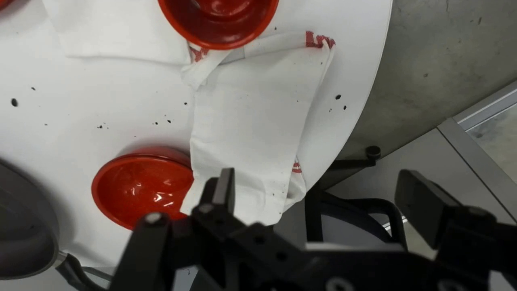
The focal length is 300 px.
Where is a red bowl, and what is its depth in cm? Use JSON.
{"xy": [219, 24], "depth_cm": 29.9}
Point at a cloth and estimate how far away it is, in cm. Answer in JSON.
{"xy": [253, 95], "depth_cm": 36.2}
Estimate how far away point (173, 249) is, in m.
0.11
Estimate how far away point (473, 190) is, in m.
1.04
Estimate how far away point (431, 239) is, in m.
0.13
